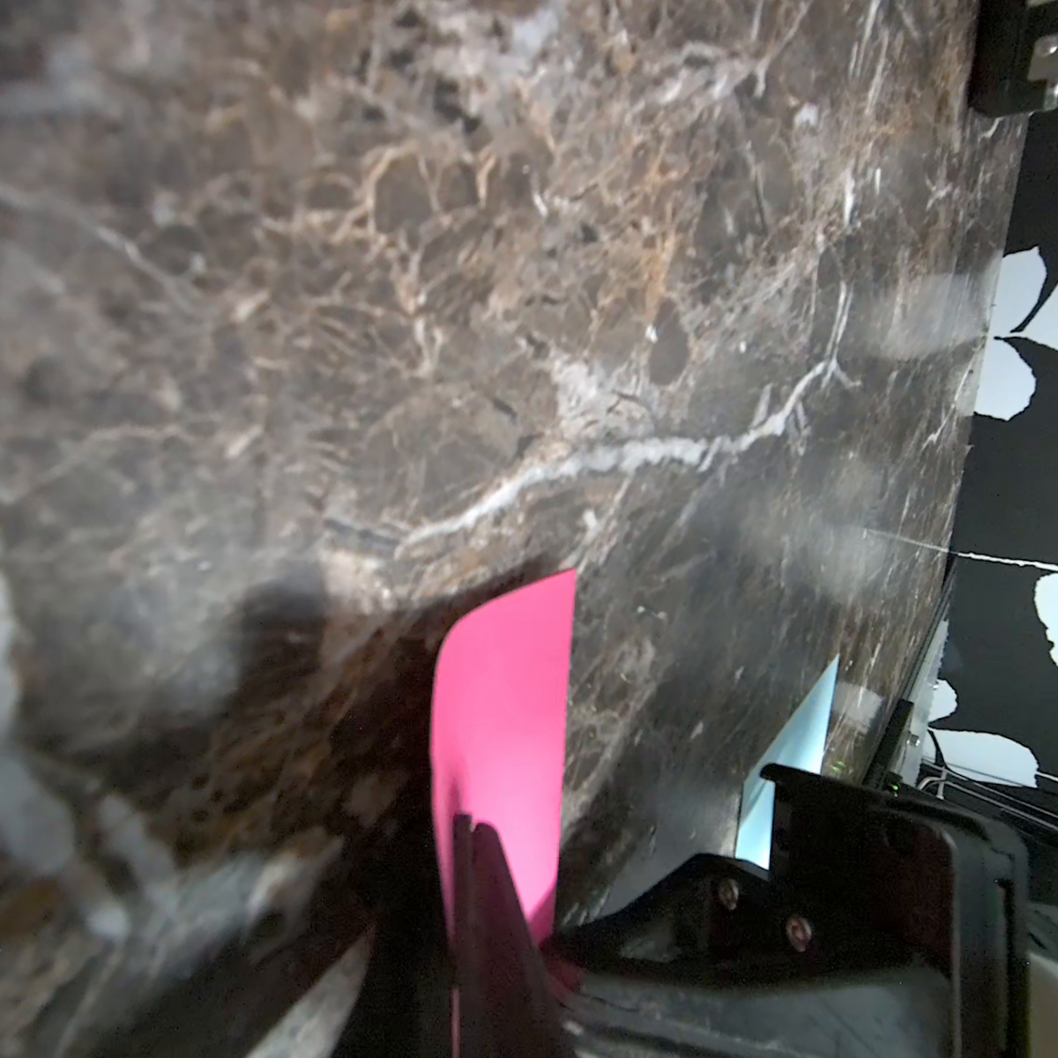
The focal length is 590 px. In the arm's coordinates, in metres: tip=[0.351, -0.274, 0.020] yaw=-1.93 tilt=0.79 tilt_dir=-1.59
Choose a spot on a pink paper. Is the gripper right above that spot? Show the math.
Pink paper: pixel (502, 670)
Spot straight below the gripper: (439, 831)
Offset right in the image ≈ 0.009 m
Offset up in the image ≈ 0.026 m
Image right, in the arm's axes = (cos(yaw), sin(yaw)) = (cos(-1.93), sin(-1.93)) = (-0.352, -0.936)
Image up, in the arm's axes = (-sin(yaw), cos(yaw)) = (0.936, -0.352)
Move = offset right × image right + offset up × image up = 0.009 × (-0.352, -0.936) + 0.026 × (0.936, -0.352) = (0.021, -0.018) m
New position = tip + move = (0.351, -0.274) + (0.021, -0.018) = (0.372, -0.292) m
Length of the move = √(0.021² + (-0.018)²) = 0.028 m
Lined up (within 0.02 m)? 0.028 ≥ 0.02, so no
